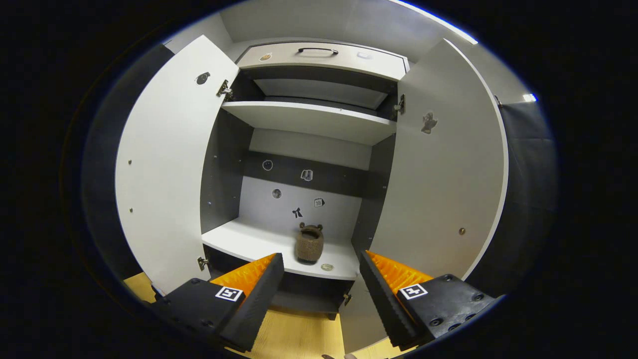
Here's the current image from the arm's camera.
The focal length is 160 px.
Q: How much deeper does the point at (255, 207) sit in the image than the point at (408, 190) (millimeters)?
A: 376
Q: Between the point at (406, 196) and the white shelf at pixel (248, 242), which is at greater depth?
A: white shelf at pixel (248, 242)
Q: Checking: how far is the point at (406, 196) from the white shelf at pixel (248, 242) (millimeters)?
A: 464
Q: Which of the point at (374, 284) or the point at (398, 293) is the shorter distance from the camera?
A: point at (398, 293)
Q: closer to camera: the point at (448, 149) or the point at (304, 213)?
A: point at (448, 149)
